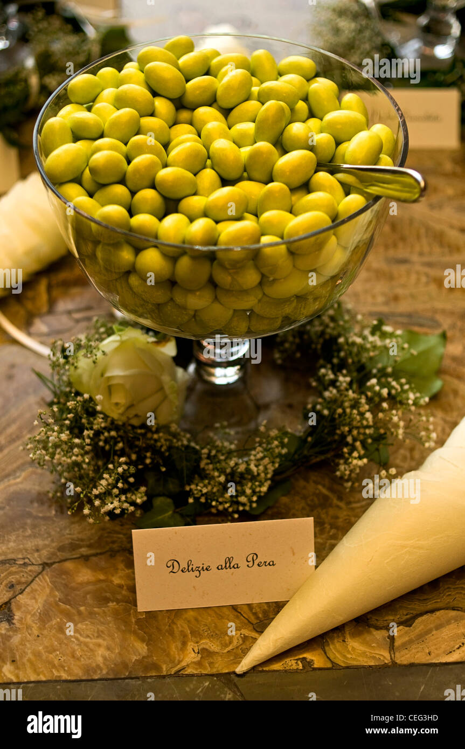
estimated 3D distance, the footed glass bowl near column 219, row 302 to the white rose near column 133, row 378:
11.1 centimeters
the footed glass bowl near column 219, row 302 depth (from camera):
53.7 centimeters
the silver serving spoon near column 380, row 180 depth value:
54.3 centimeters
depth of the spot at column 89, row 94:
59.2 centimeters
